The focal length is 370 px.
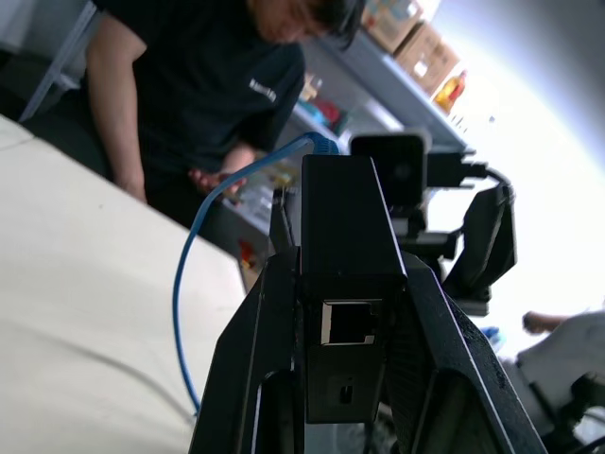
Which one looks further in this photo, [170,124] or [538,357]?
[170,124]

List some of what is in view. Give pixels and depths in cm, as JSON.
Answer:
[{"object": "small black box", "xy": [342, 274], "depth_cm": 7.1}]

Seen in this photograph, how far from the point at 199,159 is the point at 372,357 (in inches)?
37.65

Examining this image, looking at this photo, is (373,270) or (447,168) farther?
(447,168)

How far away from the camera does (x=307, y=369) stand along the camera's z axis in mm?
84

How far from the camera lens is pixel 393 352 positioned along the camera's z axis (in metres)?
0.077

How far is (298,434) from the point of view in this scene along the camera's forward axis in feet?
0.205

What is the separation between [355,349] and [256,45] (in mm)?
920

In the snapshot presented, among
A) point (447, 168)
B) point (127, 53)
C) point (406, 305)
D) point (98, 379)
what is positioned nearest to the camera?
point (406, 305)

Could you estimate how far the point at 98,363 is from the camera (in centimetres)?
27.7

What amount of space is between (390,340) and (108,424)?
24.0 cm

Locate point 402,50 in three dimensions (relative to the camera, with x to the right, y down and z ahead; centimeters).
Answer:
(44.6, -79.8, 166.0)

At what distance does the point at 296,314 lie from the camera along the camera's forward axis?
0.071 metres

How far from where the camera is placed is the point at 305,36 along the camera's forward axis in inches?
32.10

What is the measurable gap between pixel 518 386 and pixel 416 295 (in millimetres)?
301

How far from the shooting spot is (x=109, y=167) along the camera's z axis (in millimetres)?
799

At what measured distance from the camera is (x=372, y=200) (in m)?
0.092

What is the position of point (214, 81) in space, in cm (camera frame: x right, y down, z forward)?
(-20.8, -34.4, 86.9)
